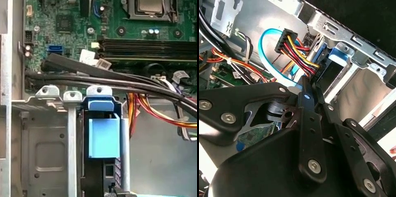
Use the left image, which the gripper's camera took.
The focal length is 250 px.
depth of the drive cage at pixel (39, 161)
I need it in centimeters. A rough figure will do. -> Somewhere near 31 centimeters.
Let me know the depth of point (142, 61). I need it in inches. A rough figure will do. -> Its depth is about 12 inches.
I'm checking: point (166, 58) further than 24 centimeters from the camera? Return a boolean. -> true
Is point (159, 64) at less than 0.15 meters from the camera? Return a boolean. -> false
